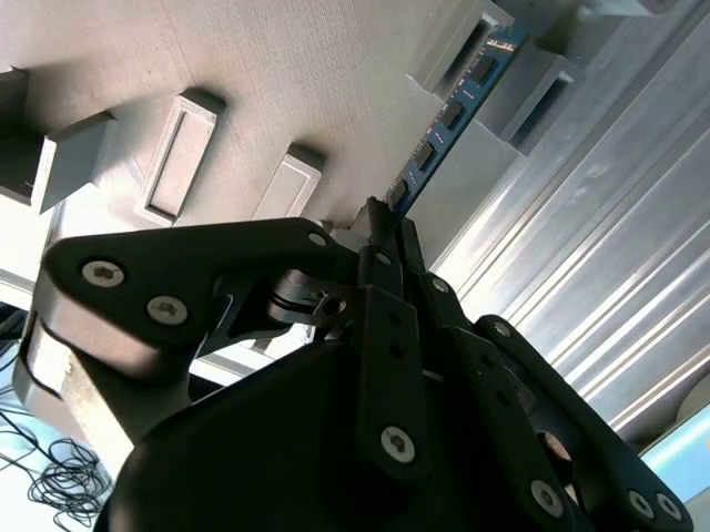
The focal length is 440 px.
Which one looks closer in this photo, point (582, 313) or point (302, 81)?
point (302, 81)

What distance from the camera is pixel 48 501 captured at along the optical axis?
1.514 metres

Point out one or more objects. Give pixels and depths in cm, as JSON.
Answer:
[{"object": "grey plate", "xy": [222, 68], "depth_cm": 17.4}, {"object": "blue ram stick", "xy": [456, 110], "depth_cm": 14.7}]

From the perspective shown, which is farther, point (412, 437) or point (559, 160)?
point (559, 160)

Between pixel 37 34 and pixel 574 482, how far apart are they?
9.01 inches

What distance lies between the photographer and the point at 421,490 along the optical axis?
6.4 cm

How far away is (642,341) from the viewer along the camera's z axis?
10.22 inches

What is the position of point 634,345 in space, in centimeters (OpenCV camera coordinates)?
(16.8, 5.0, 26.1)

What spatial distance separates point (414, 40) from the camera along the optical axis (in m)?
0.170

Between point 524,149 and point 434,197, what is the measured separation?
4.7 cm

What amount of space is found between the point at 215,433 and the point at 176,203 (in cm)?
15.3

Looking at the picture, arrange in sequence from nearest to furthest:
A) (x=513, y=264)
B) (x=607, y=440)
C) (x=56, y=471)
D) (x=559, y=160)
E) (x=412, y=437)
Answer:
(x=412, y=437) → (x=607, y=440) → (x=559, y=160) → (x=513, y=264) → (x=56, y=471)

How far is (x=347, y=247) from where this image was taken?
0.434 feet

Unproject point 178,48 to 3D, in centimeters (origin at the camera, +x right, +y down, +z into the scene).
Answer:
(-6.9, -8.4, 17.0)

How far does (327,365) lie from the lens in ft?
0.276

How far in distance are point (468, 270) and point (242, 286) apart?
6.19 inches

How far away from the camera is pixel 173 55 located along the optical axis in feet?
0.562

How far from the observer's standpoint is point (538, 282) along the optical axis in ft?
0.775
